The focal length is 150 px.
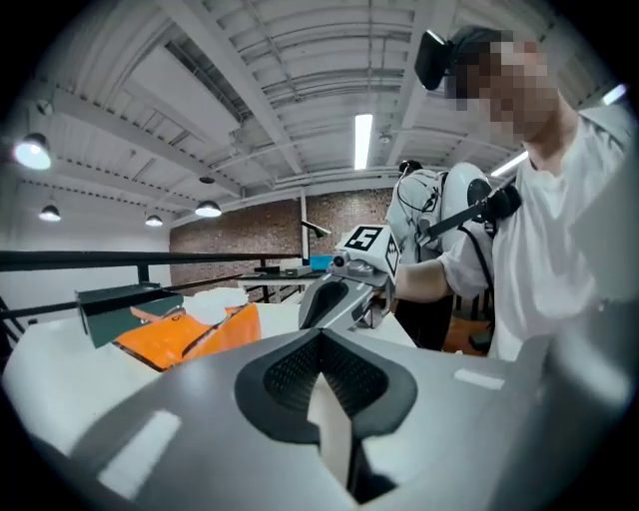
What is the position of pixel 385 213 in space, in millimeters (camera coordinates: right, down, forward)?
(1520, -946, 3226)

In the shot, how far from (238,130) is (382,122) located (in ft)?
7.83

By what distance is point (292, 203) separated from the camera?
370.9 cm

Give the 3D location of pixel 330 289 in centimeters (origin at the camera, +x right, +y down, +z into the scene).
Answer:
(1.7, 5.4, 22.3)

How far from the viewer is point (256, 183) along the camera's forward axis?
3764 millimetres

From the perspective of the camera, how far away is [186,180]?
114.29 inches

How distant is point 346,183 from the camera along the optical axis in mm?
3395

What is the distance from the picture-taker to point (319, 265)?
4.881 feet

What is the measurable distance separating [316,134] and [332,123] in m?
0.37

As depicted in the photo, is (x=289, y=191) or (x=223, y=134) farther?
(x=289, y=191)

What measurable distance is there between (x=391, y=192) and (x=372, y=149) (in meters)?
1.08

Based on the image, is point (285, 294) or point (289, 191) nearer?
point (285, 294)

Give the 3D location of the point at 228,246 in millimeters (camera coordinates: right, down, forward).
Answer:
(-2710, -245, 4073)

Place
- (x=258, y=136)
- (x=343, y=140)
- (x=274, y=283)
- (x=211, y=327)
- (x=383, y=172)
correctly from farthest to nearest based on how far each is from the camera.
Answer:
(x=383, y=172) → (x=343, y=140) → (x=258, y=136) → (x=274, y=283) → (x=211, y=327)

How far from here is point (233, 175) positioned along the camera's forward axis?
3223 millimetres

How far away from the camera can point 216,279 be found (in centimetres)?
117.5

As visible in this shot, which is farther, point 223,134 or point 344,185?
point 344,185

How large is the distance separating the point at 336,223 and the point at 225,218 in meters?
3.39

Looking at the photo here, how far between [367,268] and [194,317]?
8.12 inches

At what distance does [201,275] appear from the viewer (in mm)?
4264

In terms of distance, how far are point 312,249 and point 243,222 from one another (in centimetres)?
219.8

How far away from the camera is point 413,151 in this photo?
102.78 inches

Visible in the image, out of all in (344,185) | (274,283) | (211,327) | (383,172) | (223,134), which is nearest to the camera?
(211,327)
